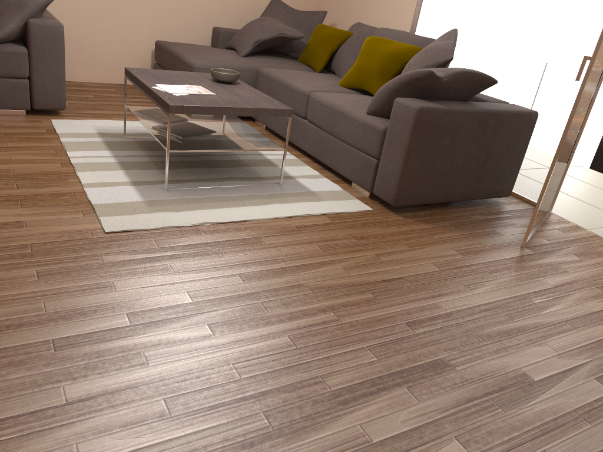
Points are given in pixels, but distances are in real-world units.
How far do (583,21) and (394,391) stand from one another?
332cm

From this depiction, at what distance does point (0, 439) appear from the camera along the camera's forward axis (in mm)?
1510

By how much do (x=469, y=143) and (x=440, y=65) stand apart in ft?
2.16

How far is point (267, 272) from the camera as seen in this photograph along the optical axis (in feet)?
8.61

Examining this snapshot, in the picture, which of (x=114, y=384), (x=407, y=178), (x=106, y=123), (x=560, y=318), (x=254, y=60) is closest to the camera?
(x=114, y=384)

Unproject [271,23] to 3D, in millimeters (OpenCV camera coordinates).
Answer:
(-308, -2098, 5416)

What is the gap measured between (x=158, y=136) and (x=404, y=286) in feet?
6.26

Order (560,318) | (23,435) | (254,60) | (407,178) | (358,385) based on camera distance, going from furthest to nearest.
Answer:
1. (254,60)
2. (407,178)
3. (560,318)
4. (358,385)
5. (23,435)

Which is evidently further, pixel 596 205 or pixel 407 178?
pixel 596 205

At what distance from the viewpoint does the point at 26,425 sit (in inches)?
61.6

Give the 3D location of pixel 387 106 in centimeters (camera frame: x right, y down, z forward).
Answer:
(61, -85, 372)

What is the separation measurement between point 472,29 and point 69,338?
4.26 m

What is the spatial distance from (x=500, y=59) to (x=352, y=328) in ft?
10.6

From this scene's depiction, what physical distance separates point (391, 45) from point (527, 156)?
1484 millimetres

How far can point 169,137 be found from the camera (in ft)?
10.5

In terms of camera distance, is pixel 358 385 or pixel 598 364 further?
pixel 598 364

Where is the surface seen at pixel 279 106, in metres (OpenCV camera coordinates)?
(-0.15, -0.81, 3.55)

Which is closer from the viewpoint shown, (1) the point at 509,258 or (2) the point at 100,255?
(2) the point at 100,255

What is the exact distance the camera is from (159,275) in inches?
95.8

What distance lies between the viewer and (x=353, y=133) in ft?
12.7

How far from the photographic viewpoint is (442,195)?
12.4ft

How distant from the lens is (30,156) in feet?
11.5

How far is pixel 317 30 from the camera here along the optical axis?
18.3 ft
